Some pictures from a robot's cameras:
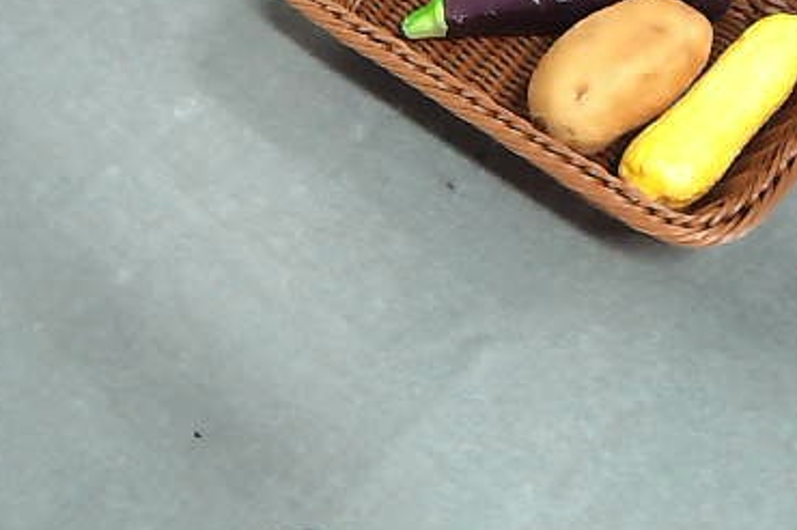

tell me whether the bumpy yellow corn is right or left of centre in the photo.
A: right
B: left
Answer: A
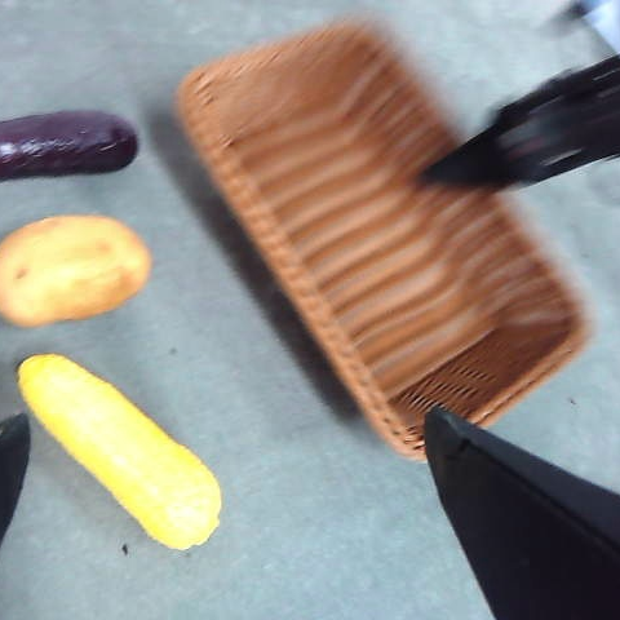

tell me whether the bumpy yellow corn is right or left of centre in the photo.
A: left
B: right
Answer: A
